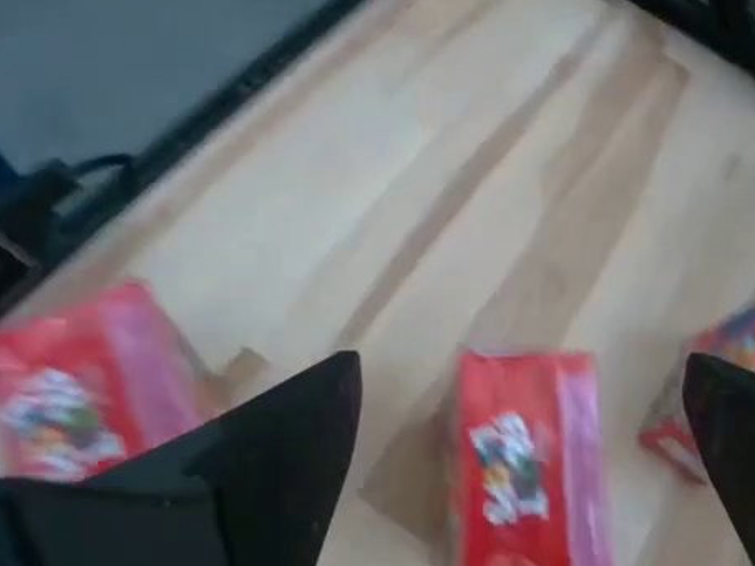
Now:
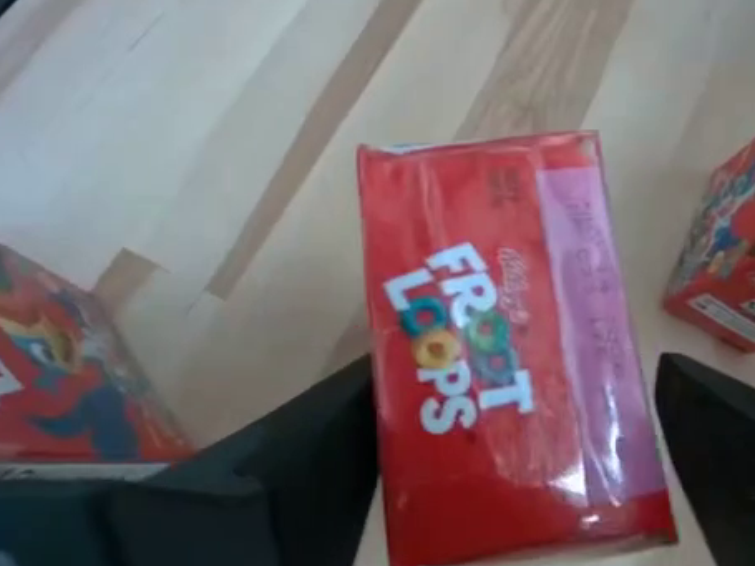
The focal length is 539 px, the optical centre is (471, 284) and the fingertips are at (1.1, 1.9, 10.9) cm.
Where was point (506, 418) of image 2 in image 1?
[536, 521]
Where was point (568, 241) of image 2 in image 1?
[573, 420]
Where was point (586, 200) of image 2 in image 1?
[585, 396]
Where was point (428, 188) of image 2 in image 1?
[499, 379]
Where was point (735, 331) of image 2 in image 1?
[689, 467]
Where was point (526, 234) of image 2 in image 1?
[551, 414]
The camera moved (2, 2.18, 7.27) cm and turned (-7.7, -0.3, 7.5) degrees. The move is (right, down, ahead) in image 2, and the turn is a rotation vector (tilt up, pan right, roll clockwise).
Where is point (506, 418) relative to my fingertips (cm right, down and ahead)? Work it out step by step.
In image 1: (536, 521)
Lens distortion: small
Without the rotation = (536, 521) rotated by (7.7, 0.3, -7.5) degrees = (560, 429)
Parallax in x = 560 − 506 = 54 px
Pixels from centre = 560 − 471 = 89 px
Depth = (focal length × move right − pixels from centre × move ahead) / parallax = (539 × 2 − 89 × 7.27) / 54 = (1078 − 647.03) / 54 = 430.97 / 54 = 8.0 cm
Right of the camera = (x − centre x) × depth / focal length = (506 − 471) × 8.0 / 539 = 0.5 cm
Down from the camera = (y − centre y) × depth / focal length = (418 − 284) × 8.0 / 539 = 2.0 cm
Offset = (right, down, depth) − fingertips = (0.5, 2.0, 8.0) − (1.1, 1.9, 10.9) = (-0.6, 0.1, -2.9) cm
Between the fingers? maybe
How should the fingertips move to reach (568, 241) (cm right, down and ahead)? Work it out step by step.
In image 1: (573, 420)
Lens distortion: small
Without the rotation = (573, 420) rotated by (7.7, 0.3, -7.5) degrees = (585, 331)
Parallax in y = 331 − 241 = 90 px
Pixels from centre = 331 − 284 = 47 px
Depth = (focal length × move down − pixels from centre × move ahead) / parallax = (539 × 2.18 − 47 × 7.27) / 90 = (1175.02 − 341.69) / 90 = 833.33 / 90 = 9.3 cm
Right of the camera = (x − centre x) × depth / focal length = (568 − 471) × 9.3 / 539 = 1.7 cm
Down from the camera = (y − centre y) × depth / focal length = (241 − 284) × 9.3 / 539 = -0.7 cm
Offset = (right, down, depth) − fingertips = (1.7, -0.7, 9.3) − (1.1, 1.9, 10.9) = (0.6, -2.6, -1.6) cm
Between the fingers? no
